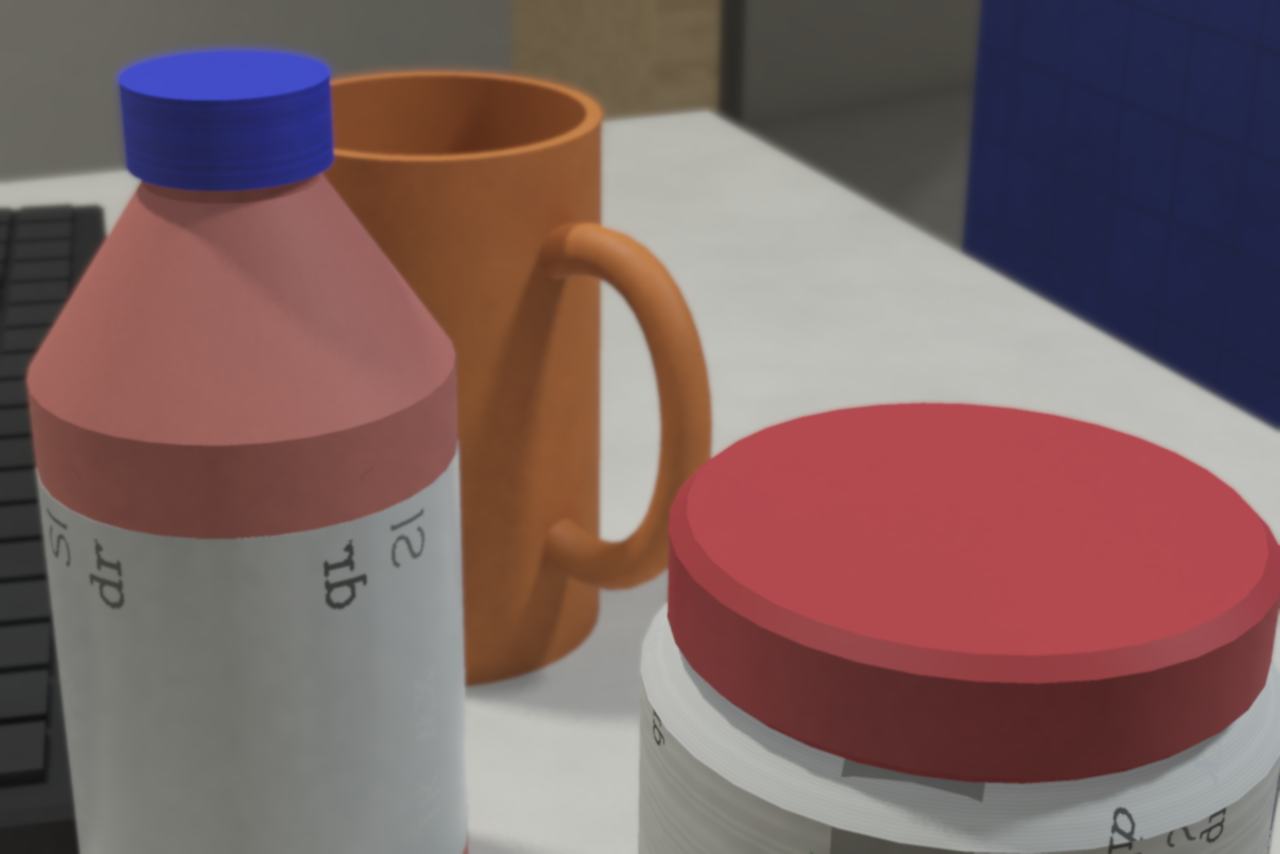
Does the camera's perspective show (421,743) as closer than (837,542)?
No

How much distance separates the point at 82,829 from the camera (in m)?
0.332

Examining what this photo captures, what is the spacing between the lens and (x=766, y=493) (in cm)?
23.9

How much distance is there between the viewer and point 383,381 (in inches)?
11.76

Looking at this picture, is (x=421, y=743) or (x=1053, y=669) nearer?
(x=1053, y=669)

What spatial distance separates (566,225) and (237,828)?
138mm

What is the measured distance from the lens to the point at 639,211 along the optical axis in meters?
0.723

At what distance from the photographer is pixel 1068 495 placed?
0.240m

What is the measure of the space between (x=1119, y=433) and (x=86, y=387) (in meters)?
0.143

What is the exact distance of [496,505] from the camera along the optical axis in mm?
411

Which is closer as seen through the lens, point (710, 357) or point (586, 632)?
point (586, 632)

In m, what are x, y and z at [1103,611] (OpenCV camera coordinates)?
(0.048, 0.019, 0.214)

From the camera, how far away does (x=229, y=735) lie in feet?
1.002

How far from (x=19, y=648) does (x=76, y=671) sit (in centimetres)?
9.6

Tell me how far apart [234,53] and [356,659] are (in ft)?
0.303

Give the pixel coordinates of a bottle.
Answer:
(251, 495)

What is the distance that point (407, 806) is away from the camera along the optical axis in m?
0.324

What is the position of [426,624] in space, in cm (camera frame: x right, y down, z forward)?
(-3.3, 3.0, 31.7)
